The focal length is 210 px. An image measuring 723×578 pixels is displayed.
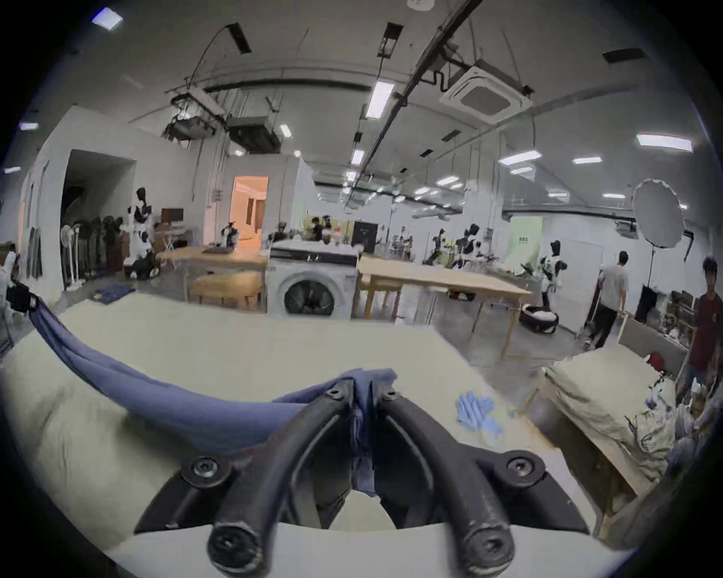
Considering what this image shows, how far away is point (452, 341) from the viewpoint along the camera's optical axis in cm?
222.4

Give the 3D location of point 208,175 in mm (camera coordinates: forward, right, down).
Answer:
(4256, -4140, -3080)

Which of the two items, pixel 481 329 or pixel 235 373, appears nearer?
pixel 235 373

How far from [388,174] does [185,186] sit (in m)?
6.784

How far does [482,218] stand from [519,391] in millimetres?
5600

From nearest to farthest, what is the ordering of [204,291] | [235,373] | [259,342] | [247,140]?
[235,373], [259,342], [204,291], [247,140]

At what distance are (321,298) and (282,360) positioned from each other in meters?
0.847

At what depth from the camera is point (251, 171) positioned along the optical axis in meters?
5.099

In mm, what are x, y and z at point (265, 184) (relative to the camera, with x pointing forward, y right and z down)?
(5493, -2874, -3129)

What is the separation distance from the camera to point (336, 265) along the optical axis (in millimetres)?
1364

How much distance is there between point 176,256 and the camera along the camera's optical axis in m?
1.185

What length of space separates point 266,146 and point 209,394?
20.254 feet

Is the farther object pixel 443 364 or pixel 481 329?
pixel 481 329

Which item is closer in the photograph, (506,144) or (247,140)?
(247,140)

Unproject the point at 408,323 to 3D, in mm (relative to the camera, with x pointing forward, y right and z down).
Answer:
(2550, 578, 423)

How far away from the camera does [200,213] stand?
4.495 m

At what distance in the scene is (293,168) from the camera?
5.335m

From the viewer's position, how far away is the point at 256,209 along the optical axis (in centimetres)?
579.3

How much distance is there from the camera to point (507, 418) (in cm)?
44.7

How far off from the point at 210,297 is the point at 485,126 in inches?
296.36

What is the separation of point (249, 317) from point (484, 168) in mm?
7141

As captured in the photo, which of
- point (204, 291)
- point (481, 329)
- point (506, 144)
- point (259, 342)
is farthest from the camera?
point (506, 144)

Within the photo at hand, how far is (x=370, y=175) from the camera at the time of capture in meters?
7.182
